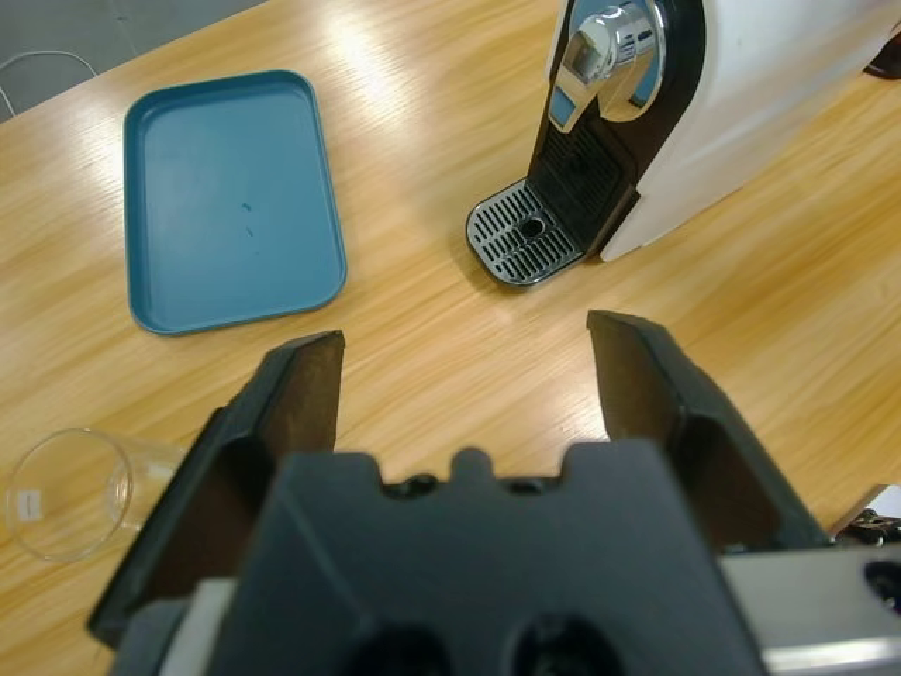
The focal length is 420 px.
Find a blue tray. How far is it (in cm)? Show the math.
Location: (232, 231)
Edge pixels: (125, 219), (330, 183)
Size in the image = √((330 - 125)² + (219 - 183)²) = 208 px
Real size ≈ 16.9 cm
Distance = focal length · real size / size in the image = 420 · 16.9 / 208 = 34.1 cm
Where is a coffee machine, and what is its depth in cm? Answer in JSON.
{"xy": [677, 97], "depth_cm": 19.2}
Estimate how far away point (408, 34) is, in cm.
40.4
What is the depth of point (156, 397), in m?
0.316
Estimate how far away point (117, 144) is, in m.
0.364
